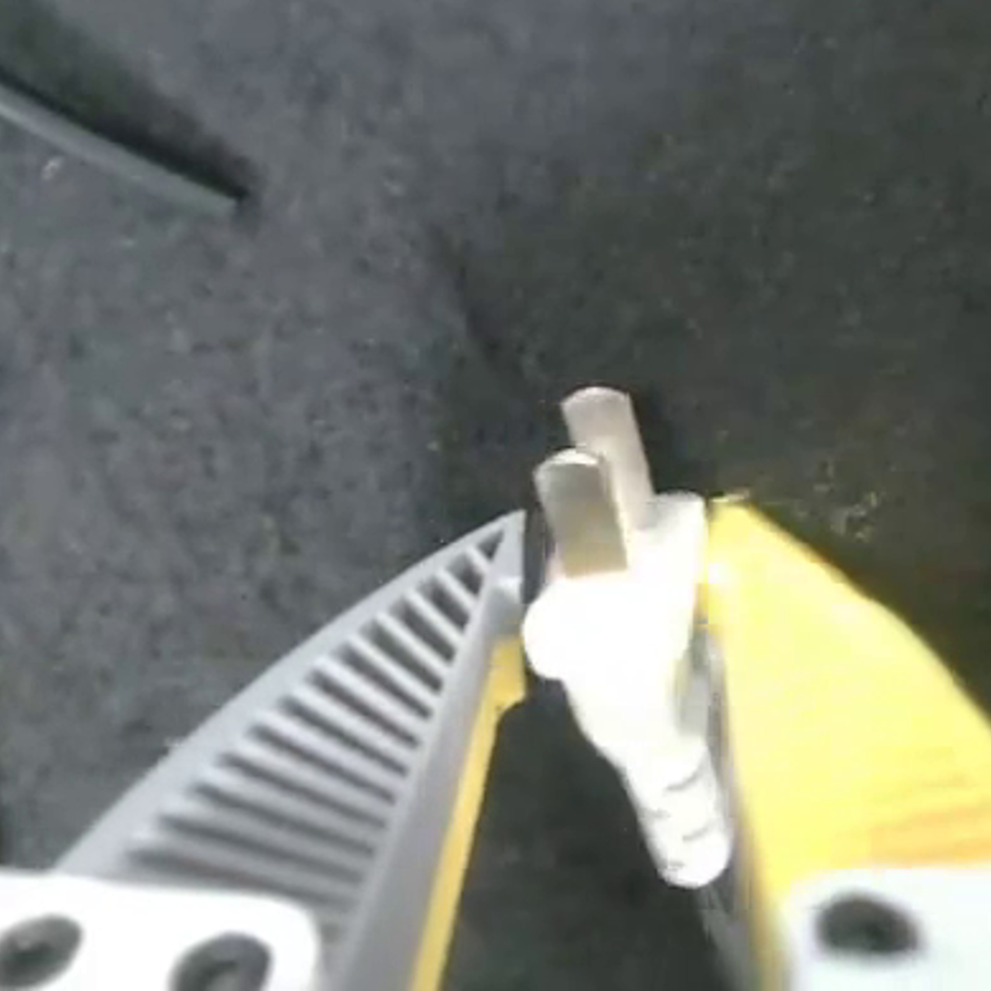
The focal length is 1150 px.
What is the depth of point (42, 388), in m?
0.117
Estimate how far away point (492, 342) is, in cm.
11.6
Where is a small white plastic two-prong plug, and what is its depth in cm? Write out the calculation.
Location: (627, 686)
Opposite edges: (526, 646), (701, 633)
Apparent size = sqrt((701 - 526)^2 + (646 - 633)^2) = 175 px
Actual size: about 1.7 cm
Depth = focal length * actual size / apparent size = 1150 * 1.7 / 175 = 11.2 cm
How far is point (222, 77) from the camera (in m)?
0.108
